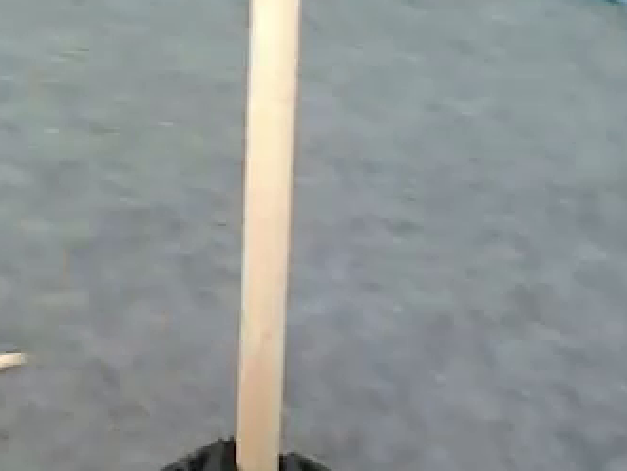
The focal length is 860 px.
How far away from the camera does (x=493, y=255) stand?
368 mm

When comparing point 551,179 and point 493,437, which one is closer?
point 493,437

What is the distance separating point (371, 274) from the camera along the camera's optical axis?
347 millimetres

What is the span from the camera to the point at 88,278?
1.042 feet

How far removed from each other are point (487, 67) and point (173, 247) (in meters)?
0.203

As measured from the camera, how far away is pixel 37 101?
0.371 meters

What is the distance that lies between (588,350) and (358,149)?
13.2 cm

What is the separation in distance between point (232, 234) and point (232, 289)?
0.027 metres

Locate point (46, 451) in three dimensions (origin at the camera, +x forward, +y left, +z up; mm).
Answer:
(271, 86, -69)

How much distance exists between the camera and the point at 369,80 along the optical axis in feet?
1.395

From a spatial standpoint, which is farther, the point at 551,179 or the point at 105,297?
the point at 551,179

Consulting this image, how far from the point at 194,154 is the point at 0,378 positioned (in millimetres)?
130

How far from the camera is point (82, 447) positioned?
0.275 metres

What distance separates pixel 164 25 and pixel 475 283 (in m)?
0.194

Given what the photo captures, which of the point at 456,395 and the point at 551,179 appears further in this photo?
the point at 551,179

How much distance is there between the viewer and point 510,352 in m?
0.337

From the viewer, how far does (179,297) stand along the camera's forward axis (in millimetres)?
321

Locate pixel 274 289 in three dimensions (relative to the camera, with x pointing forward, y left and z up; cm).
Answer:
(12.3, 0.6, -0.8)

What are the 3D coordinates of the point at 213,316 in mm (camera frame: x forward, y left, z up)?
(319, 37, -30)

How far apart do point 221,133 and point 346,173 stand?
0.058 m

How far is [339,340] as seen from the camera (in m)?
0.323
